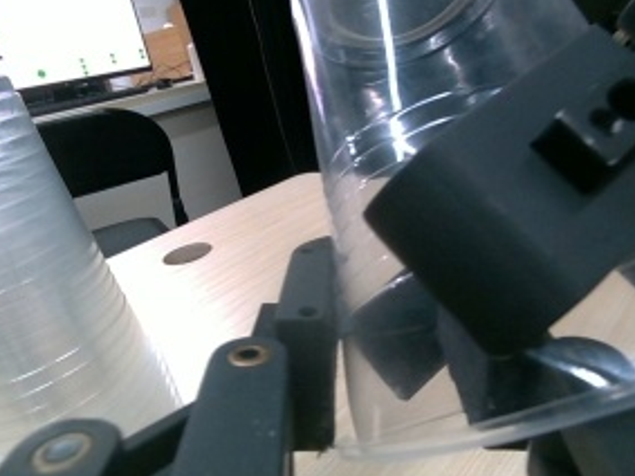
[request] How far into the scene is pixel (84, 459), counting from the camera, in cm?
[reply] Looks like 5.6cm.
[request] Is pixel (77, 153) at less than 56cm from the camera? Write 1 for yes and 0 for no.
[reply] 0
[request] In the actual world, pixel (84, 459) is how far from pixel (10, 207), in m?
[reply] Around 0.099m, point to point.
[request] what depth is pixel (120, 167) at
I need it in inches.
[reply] Roughly 41.9in from the viewpoint.
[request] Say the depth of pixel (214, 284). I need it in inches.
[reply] 16.7in or so.
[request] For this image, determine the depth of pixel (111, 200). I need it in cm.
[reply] Approximately 152.5cm.
